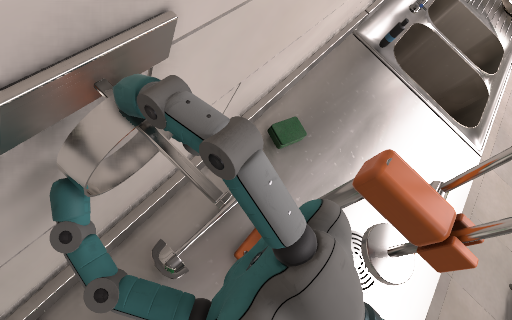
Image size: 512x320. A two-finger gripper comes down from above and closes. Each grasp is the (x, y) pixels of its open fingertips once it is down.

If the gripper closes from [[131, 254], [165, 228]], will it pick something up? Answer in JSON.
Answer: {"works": false, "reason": "misses"}

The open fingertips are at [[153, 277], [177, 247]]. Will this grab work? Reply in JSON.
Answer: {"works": true}

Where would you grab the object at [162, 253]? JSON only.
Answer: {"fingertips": [[154, 274], [177, 252]]}

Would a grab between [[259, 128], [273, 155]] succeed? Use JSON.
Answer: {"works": false, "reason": "misses"}

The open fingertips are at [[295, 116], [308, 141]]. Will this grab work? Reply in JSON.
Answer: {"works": false, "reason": "slips"}

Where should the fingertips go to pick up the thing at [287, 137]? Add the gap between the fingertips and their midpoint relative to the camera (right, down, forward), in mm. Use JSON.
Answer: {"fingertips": [[282, 119], [300, 145]], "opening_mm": 90, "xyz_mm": [101, -78, 928]}

